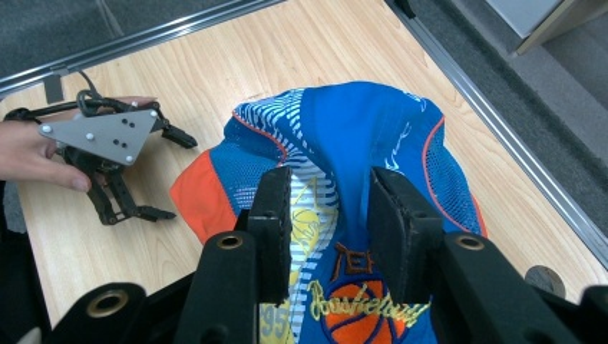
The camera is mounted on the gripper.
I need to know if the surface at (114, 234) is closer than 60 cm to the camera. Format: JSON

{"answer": true}

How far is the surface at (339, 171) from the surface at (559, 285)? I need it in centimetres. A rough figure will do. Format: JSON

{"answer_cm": 42}

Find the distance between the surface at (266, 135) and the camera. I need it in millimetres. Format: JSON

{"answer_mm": 163}

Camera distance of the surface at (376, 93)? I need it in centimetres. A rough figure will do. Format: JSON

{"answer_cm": 14}

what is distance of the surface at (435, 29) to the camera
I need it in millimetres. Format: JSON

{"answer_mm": 1316}

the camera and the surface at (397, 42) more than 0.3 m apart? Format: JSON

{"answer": true}

